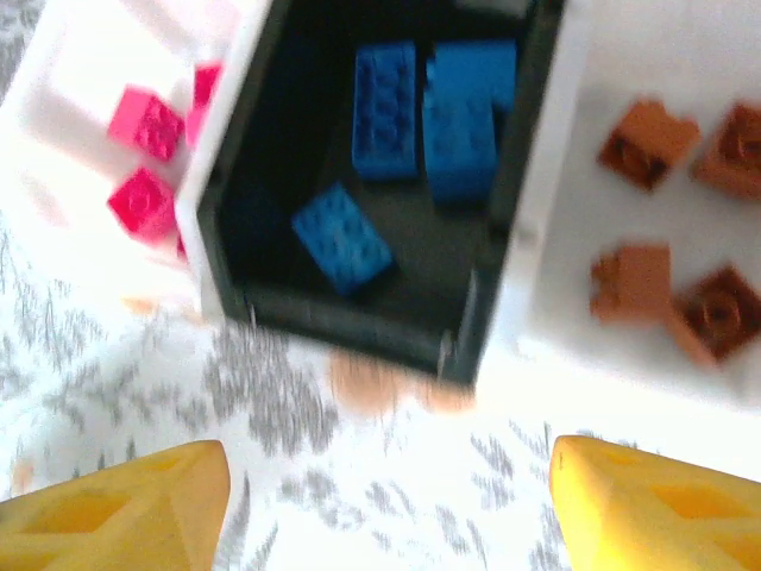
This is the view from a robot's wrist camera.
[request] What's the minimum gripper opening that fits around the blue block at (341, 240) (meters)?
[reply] 0.032m.
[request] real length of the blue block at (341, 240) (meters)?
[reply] 0.051m.
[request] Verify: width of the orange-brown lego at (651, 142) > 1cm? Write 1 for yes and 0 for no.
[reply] 1
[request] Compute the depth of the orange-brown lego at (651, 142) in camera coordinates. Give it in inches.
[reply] 7.7in.
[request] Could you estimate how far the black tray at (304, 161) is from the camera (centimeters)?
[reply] 23.6cm.
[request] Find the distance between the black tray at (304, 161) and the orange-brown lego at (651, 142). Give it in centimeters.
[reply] 15.9cm.
